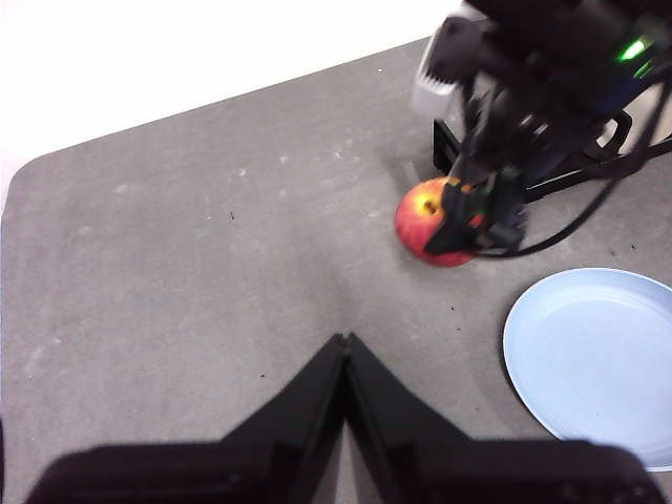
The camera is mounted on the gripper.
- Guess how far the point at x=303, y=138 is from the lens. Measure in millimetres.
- About 738 millimetres.
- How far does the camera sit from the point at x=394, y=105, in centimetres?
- Approximately 75.1 centimetres.
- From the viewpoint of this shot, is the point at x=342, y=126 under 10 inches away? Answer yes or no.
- no
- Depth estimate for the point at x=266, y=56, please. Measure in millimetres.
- It's roughly 801 millimetres from the lens.
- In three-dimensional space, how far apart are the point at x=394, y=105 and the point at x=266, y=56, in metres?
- Around 0.236 metres, point to point.
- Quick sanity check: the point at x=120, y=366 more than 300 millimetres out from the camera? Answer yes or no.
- yes
